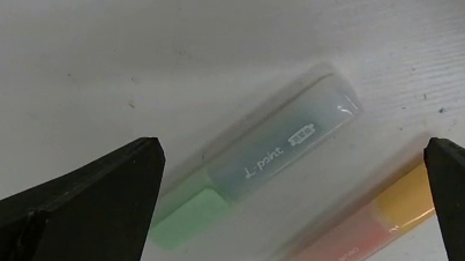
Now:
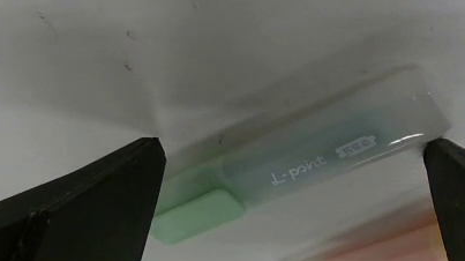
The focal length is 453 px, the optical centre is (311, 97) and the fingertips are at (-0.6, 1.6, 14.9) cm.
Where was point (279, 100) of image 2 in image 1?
[243, 114]
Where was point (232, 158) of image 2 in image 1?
[214, 164]
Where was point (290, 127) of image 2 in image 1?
[254, 132]
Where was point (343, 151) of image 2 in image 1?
[293, 140]
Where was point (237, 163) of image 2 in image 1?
[218, 166]
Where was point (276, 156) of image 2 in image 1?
[246, 155]
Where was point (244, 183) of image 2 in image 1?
[225, 180]
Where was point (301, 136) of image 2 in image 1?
[263, 137]
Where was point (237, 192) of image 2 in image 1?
[220, 190]
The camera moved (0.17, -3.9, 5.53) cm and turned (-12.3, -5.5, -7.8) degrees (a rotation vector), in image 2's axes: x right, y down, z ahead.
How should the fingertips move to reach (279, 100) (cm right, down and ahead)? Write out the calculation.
Match in image 1: (243, 114)
Lens distortion: small
Without the rotation = (243, 114) rotated by (12.3, 5.5, 7.8) degrees = (291, 10)
Disparity in y = 10 - 100 = -90 px
Pixels from centre = 10 - 97 = -87 px
Depth = (focal length × move down - pixels from centre × move ahead) / disparity = (453 × (-3.9) - (-87) × 5.53) / (-90) = (-1766.7 - (-481.11)) / (-90) = -1285.59 / (-90) = 14.3 cm
Right of the camera = (x - centre x) × depth / focal length = (279 - 311) × 14.3 / 453 = -1.0 cm
Down from the camera = (y - centre y) × depth / focal length = (100 - 97) × 14.3 / 453 = 0.1 cm
Offset = (right, down, depth) - fingertips = (-1.0, 0.1, 14.3) - (-0.6, 1.6, 14.9) = (-0.4, -1.5, -0.6) cm
Would the fingertips close on that exact spot? maybe
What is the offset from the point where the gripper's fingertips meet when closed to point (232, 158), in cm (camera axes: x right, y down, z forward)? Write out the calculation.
Match in image 1: (214, 164)
Lens distortion: small
Without the rotation = (214, 164) rotated by (12.3, 5.5, 7.8) degrees = (258, 56)
Disparity in y = 56 - 158 = -102 px
Pixels from centre = 56 - 97 = -41 px
Depth = (focal length × move down - pixels from centre × move ahead) / disparity = (453 × (-3.9) - (-41) × 5.53) / (-102) = (-1766.7 - (-226.73)) / (-102) = -1539.97 / (-102) = 15.1 cm
Right of the camera = (x - centre x) × depth / focal length = (232 - 311) × 15.1 / 453 = -2.6 cm
Down from the camera = (y - centre y) × depth / focal length = (158 - 97) × 15.1 / 453 = 2.0 cm
Offset = (right, down, depth) - fingertips = (-2.6, 2.0, 15.1) - (-0.6, 1.6, 14.9) = (-2.0, 0.4, 0.2) cm
Would the fingertips close on that exact spot? maybe
